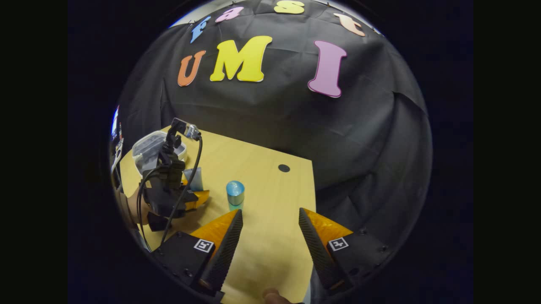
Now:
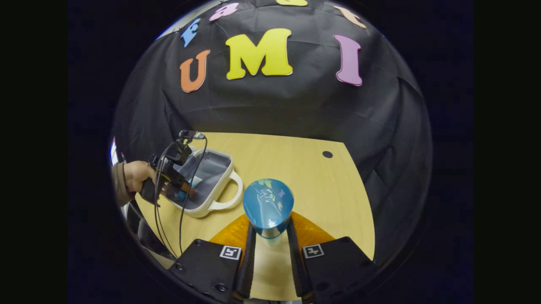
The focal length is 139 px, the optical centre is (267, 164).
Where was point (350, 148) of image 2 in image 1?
[317, 168]
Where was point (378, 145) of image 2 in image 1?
[354, 169]
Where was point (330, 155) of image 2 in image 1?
[287, 169]
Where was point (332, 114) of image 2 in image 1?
[301, 127]
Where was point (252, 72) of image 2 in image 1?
[229, 77]
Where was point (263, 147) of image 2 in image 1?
[220, 149]
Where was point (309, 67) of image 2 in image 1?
[280, 74]
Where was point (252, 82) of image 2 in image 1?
[228, 85]
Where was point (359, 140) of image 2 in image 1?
[331, 160]
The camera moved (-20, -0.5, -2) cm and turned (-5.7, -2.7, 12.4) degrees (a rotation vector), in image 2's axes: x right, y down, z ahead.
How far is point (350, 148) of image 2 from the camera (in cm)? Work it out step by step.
Match in image 1: (317, 168)
Lens distortion: too large to triangulate
Depth by eye ≈ 75.1 cm
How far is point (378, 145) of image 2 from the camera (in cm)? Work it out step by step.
Match in image 1: (354, 169)
Lens distortion: too large to triangulate
Depth by eye ≈ 68.2 cm
